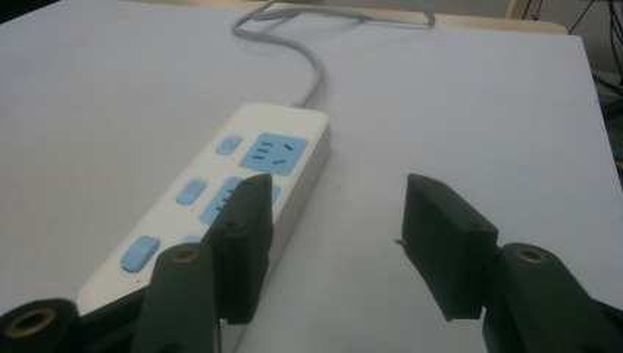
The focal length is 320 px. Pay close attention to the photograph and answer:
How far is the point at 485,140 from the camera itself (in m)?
0.235

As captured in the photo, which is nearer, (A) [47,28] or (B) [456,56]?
(B) [456,56]

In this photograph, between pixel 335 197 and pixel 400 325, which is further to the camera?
pixel 335 197

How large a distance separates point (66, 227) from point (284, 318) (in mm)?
160

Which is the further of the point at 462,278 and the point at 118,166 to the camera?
the point at 118,166

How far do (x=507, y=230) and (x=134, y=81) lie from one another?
1.186 feet

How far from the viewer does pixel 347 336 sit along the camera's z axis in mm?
149

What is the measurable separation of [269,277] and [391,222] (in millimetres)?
77

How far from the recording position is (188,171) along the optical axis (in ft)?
0.633

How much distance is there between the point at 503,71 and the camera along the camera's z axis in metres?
0.298

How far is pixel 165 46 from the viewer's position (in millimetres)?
390

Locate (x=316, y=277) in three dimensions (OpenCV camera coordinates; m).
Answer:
(0.003, 0.054, 0.170)

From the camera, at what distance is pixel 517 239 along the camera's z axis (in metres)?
0.178

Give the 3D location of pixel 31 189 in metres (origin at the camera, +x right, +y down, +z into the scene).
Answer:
(-0.207, 0.009, 0.235)

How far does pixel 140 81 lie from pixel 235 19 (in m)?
0.168

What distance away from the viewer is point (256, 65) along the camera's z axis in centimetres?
34.0

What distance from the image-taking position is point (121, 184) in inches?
9.09

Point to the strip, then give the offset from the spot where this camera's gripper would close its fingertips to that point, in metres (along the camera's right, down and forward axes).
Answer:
[216, 174], offset (-0.064, -0.008, 0.076)
